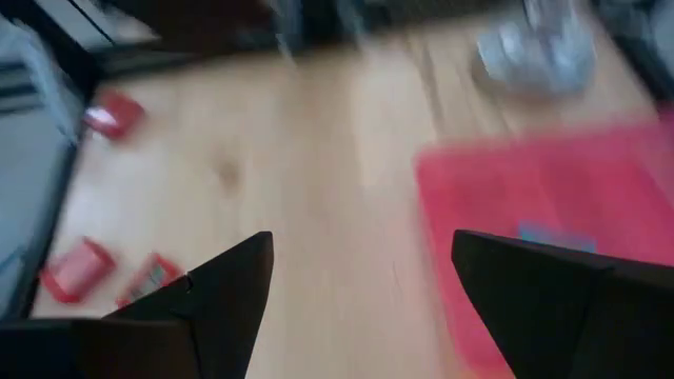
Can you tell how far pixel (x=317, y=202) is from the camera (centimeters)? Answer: 38.1 cm.
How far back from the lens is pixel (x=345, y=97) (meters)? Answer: 0.441 m.
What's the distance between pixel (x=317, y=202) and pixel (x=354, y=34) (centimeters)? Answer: 26.0 cm.
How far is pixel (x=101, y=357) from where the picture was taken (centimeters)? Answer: 4.0 cm.
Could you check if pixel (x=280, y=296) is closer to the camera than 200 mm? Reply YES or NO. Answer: NO.
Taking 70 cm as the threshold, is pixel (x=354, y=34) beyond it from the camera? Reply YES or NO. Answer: NO.
